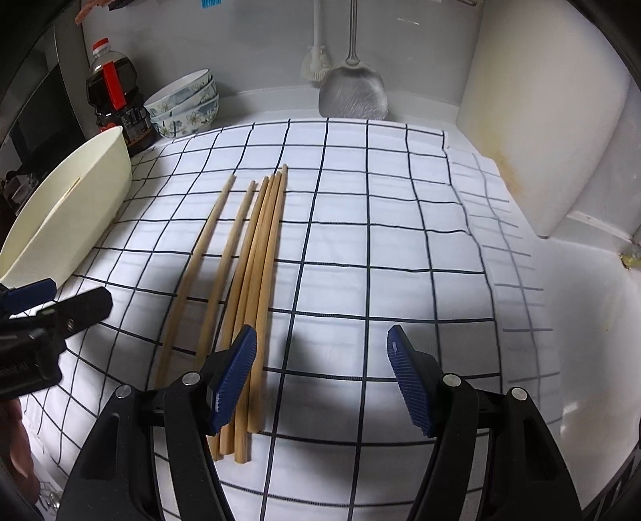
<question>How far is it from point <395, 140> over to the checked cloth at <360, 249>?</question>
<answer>16 cm.</answer>
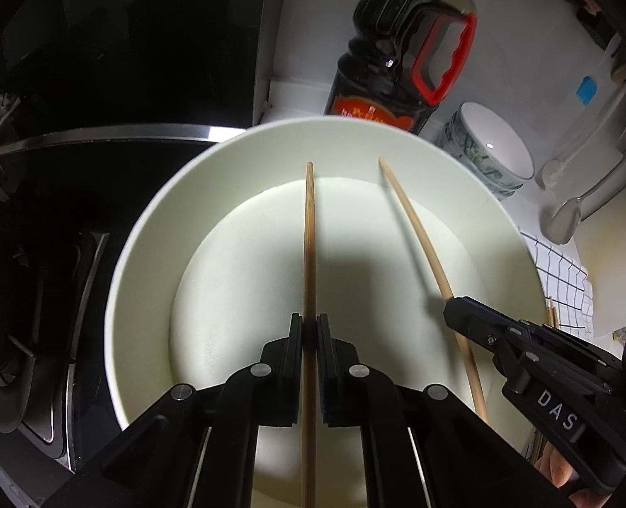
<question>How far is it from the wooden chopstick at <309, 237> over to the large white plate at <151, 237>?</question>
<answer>10 cm.</answer>
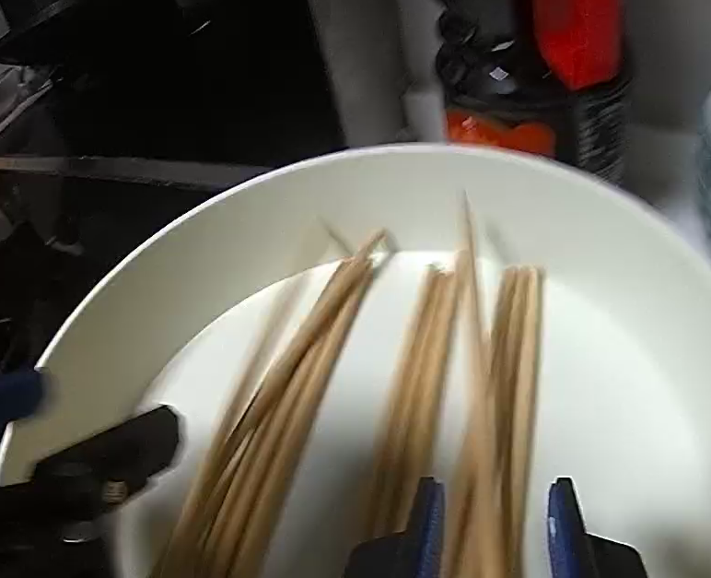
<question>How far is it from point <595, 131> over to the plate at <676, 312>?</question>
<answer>10 cm.</answer>
